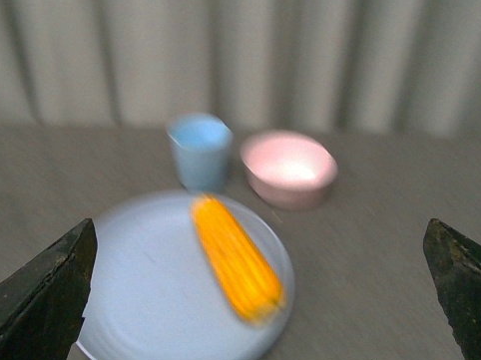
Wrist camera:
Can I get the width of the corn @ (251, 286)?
4.8 centimeters.
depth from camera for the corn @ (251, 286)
35.9 centimeters.
